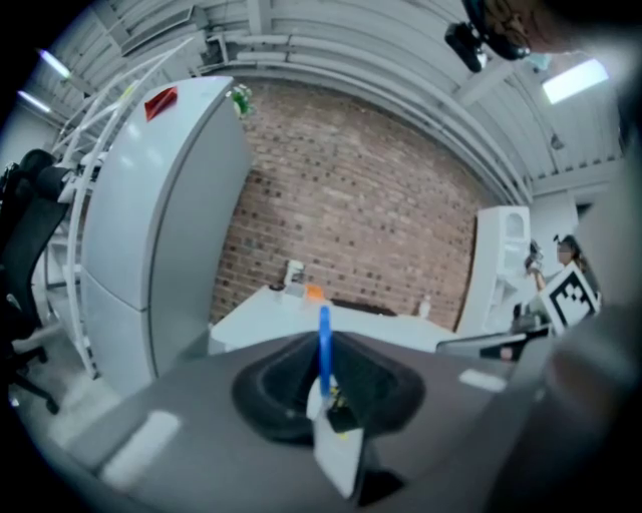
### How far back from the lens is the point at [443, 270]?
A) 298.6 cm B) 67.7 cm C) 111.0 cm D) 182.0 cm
C) 111.0 cm

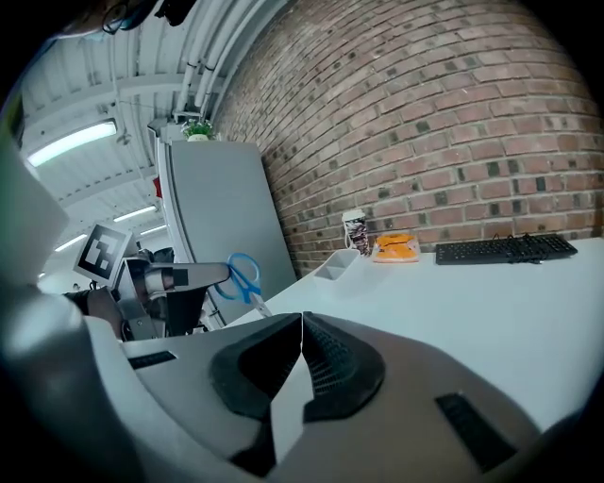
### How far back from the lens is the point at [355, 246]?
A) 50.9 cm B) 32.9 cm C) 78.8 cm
A) 50.9 cm

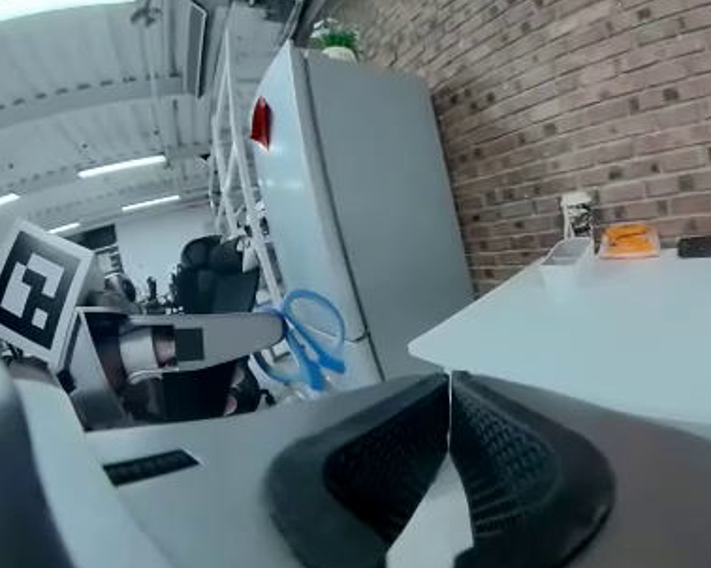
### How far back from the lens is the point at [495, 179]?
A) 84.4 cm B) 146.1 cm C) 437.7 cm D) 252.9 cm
A) 84.4 cm

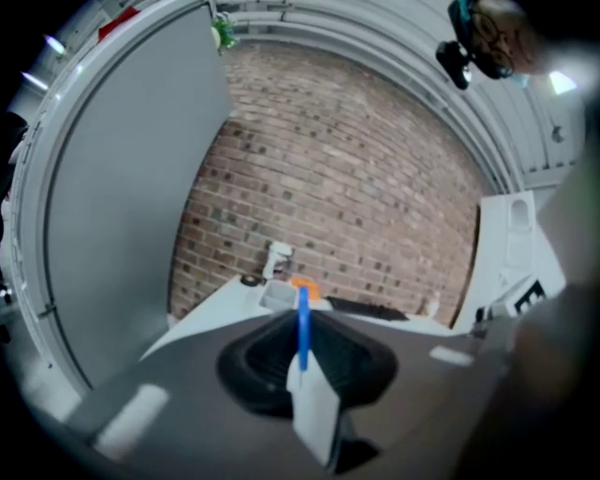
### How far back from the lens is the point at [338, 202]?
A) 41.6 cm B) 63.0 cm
B) 63.0 cm

